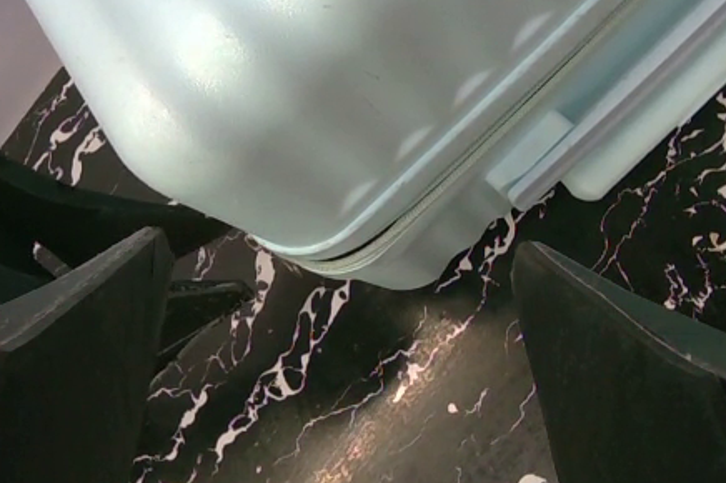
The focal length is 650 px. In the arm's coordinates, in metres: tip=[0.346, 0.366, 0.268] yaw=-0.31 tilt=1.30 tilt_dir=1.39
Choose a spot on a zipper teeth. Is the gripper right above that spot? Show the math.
Zipper teeth: at (377, 247)
Where the gripper would land: (535, 367)
Gap right in the picture ≈ -0.040 m
Gap up in the picture ≈ 0.041 m
Picture right, in the arm's axes = (cos(yaw), sin(yaw)) = (cos(-0.31), sin(-0.31)) = (0.952, -0.305)
Picture up, in the arm's axes = (-sin(yaw), cos(yaw)) = (0.305, 0.952)
Move = gap right × picture right + gap up × picture up = -0.040 × (0.952, -0.305) + 0.041 × (0.305, 0.952) = (-0.026, 0.051) m
Goal = tip + move = (0.346, 0.366) + (-0.026, 0.051) = (0.320, 0.417) m
Distance to move = √((-0.026)² + 0.051²) = 0.057 m
Lined up (within 0.02 m)? 0.057 ≥ 0.02, so no
